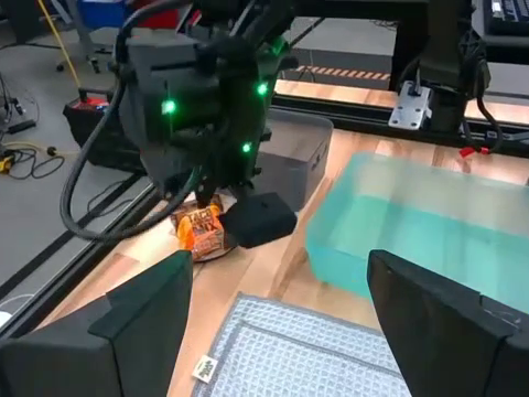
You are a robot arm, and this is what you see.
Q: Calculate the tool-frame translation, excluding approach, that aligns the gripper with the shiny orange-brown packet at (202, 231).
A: 7.3 cm to the left, then 14.1 cm down
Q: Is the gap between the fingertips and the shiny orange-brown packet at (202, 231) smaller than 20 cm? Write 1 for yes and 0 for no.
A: 0
